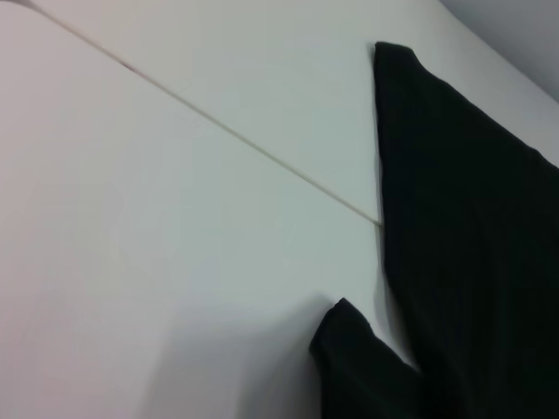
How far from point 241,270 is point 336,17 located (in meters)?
0.357

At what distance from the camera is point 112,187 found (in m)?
0.259

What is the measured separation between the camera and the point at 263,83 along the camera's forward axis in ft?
1.301

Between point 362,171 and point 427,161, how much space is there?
0.087m

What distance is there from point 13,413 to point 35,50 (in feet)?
0.585

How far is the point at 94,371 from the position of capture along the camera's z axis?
0.668ft

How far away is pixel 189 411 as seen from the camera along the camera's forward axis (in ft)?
0.712

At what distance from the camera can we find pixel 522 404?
34.8 centimetres

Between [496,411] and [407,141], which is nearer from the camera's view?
[496,411]

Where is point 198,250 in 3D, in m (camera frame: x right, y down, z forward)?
(-0.038, 0.019, 0.268)

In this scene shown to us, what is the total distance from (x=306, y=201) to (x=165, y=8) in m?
0.157

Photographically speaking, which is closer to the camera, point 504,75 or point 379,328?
point 379,328

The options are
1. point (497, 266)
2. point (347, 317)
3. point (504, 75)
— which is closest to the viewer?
point (347, 317)

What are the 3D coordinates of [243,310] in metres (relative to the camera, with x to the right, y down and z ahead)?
(-0.017, 0.047, 0.263)

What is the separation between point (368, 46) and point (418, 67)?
0.215ft

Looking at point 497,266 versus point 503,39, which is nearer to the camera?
point 497,266

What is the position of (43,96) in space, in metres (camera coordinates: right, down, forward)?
(-0.109, -0.053, 0.267)

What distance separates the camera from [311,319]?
0.943 feet

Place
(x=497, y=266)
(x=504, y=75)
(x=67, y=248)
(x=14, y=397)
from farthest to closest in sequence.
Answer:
(x=504, y=75) > (x=497, y=266) > (x=67, y=248) > (x=14, y=397)

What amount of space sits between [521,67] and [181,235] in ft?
2.541

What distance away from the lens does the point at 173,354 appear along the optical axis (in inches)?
8.95

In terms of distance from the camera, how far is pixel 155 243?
25.5 cm

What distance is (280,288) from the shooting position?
28.7cm
